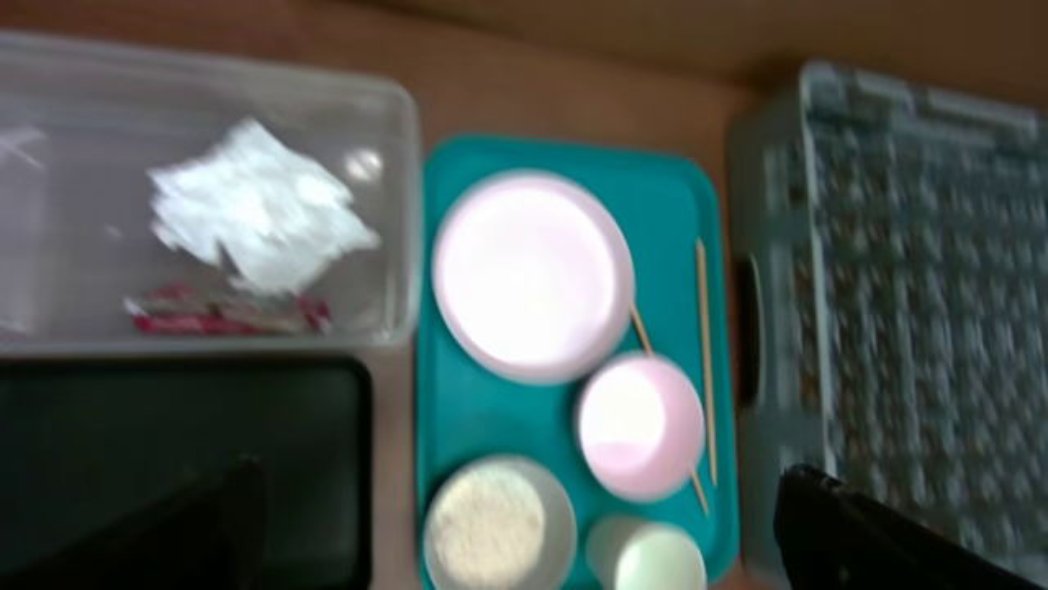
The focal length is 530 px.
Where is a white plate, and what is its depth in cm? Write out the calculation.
Location: (533, 264)
Opposite edges: (533, 172), (533, 382)
Size in the image = 382 - 172 = 210 px
Physical size ~ 19.0 cm
Distance from the camera = focal length * physical size / size in the image = 530 * 19.0 / 210 = 48.0 cm
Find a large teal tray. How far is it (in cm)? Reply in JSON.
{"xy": [485, 415], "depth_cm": 46.4}
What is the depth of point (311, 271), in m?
0.424
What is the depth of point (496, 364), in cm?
46.1
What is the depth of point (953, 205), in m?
0.631
